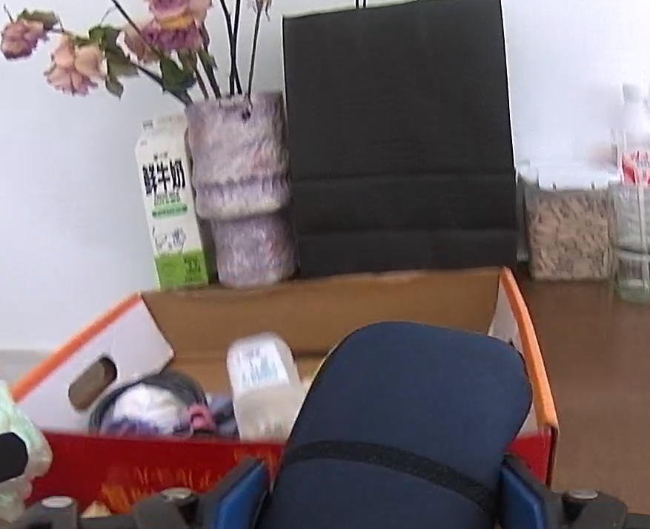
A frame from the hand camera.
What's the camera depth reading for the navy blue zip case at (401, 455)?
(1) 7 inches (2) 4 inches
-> (2) 4 inches
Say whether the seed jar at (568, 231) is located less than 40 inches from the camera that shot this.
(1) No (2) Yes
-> (2) Yes
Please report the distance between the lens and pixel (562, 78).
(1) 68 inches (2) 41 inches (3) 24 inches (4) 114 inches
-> (3) 24 inches
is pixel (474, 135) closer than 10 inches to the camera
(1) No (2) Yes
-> (1) No
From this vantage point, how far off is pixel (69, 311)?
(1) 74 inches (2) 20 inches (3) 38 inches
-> (3) 38 inches
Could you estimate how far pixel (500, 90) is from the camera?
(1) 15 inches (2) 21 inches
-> (2) 21 inches
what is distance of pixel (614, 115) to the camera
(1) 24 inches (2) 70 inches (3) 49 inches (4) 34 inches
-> (1) 24 inches
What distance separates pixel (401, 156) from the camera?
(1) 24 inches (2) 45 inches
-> (1) 24 inches
